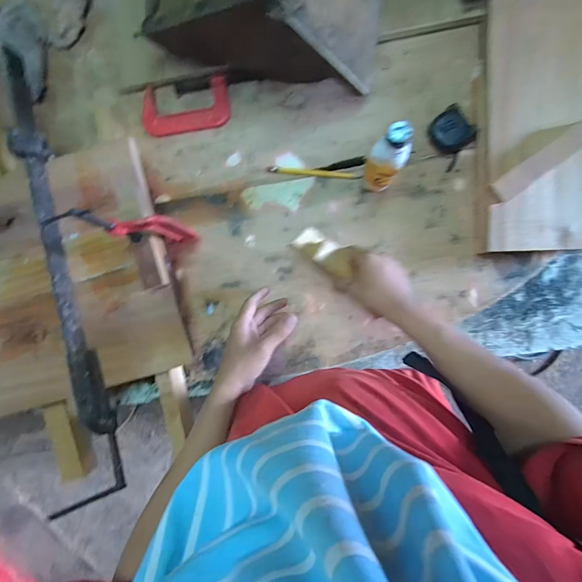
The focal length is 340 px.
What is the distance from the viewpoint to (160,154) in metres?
0.667

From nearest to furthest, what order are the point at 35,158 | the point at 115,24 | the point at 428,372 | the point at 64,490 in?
the point at 428,372, the point at 35,158, the point at 115,24, the point at 64,490

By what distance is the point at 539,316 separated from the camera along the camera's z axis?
0.622 metres

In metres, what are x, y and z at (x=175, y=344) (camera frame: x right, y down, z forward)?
(-0.204, 0.094, 0.603)

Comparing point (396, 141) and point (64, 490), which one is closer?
point (396, 141)

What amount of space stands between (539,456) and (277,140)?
0.605m

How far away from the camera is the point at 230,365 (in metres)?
0.450

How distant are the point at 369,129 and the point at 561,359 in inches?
50.22

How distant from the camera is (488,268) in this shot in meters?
0.627

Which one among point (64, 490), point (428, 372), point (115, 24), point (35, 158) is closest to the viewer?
point (428, 372)

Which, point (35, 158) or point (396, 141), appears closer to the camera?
point (396, 141)

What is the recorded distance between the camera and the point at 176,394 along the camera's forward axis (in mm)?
626

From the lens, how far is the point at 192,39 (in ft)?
1.915

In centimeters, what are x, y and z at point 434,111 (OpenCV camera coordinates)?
(26.2, -32.7, 62.1)

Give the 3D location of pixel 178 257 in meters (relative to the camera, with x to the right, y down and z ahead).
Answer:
(-0.218, -0.065, 0.660)

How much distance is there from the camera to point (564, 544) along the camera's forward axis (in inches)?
7.32

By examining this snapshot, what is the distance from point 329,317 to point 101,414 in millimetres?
437

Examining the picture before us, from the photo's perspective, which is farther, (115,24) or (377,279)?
(115,24)

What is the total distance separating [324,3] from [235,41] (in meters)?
0.202

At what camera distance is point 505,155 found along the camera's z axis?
1.882 ft

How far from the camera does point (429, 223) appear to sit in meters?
0.633

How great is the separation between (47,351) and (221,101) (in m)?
0.567

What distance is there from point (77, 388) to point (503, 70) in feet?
2.884
